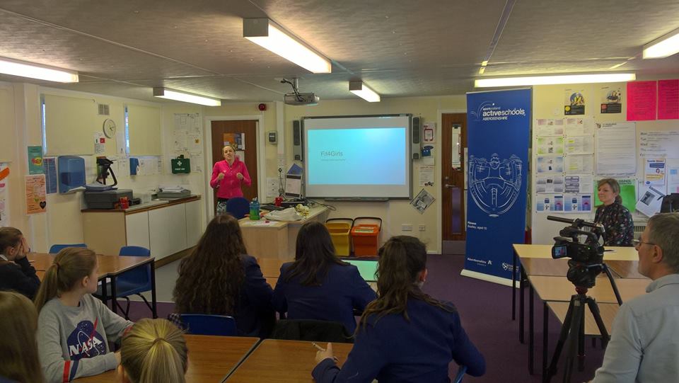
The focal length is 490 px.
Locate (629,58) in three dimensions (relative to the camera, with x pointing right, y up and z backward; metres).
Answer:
(2.75, 1.26, -4.66)

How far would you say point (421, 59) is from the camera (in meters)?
4.48

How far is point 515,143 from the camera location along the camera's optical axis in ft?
18.5

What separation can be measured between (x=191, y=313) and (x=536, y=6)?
8.57 feet

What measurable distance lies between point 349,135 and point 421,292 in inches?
243

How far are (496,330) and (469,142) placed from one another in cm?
239

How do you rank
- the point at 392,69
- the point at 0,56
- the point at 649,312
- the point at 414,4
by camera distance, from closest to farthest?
the point at 649,312 < the point at 414,4 < the point at 0,56 < the point at 392,69

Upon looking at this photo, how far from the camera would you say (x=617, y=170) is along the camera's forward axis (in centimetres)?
578

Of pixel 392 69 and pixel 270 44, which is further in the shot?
pixel 392 69

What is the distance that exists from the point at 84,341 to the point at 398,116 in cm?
606

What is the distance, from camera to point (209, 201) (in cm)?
823

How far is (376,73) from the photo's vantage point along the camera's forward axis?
17.2 ft

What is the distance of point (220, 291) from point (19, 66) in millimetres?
3137

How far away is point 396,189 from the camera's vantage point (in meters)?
7.77

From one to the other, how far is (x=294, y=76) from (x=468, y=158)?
2340 millimetres

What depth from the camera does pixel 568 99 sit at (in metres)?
5.85

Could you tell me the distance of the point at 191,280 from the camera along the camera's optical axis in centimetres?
269

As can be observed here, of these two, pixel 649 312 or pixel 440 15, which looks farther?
pixel 440 15

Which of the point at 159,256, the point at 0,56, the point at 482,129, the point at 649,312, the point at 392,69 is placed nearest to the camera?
the point at 649,312

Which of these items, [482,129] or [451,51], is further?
[482,129]

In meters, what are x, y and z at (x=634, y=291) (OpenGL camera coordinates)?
(1.88, -0.64, -3.12)

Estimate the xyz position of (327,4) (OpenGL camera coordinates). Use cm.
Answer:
(-7, 104, -271)

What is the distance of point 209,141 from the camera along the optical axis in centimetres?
819
